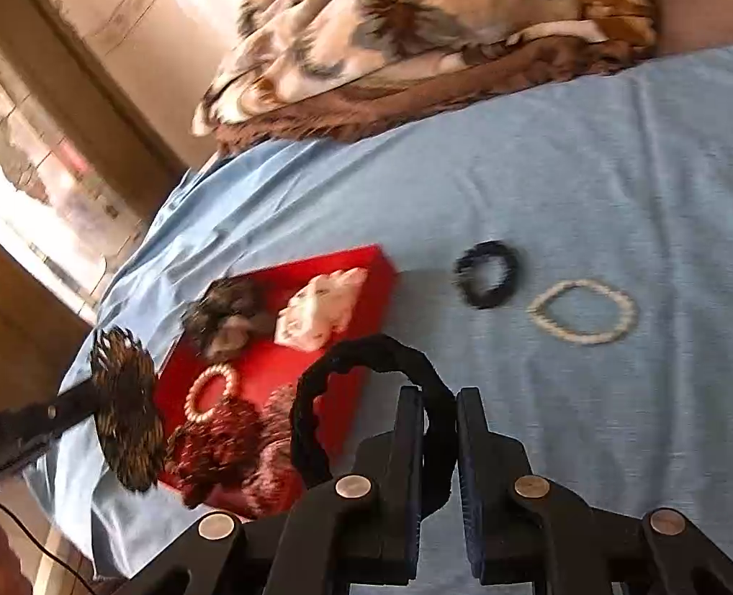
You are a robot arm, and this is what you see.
Prompt: From the viewpoint of this shot, is the spot at pixel (155, 133) under 3000 millimetres away? True or false?
Response: true

Prompt: is the sheet at (729, 219) more distant from the lens than the red tray at (369, 291)
True or false?
Response: false

Prompt: Which is farther away in this picture, the spot at pixel (598, 201) or the spot at pixel (566, 532)?
Response: the spot at pixel (598, 201)

Prompt: Checking: how far is the dark scrunchie at (487, 273) from my camera right now?
Response: 322 millimetres

Prompt: Where along the depth axis is the spot at pixel (92, 184), counting from the camera?
Response: 1098 millimetres

Prompt: Give me the depth of the spot at pixel (174, 409).
Response: 425 millimetres

Prompt: How far into the scene is the spot at pixel (563, 362), counting from the camera?
Response: 243 millimetres

Prompt: Quick one: depth of the spot at pixel (381, 302)?
Response: 353 millimetres

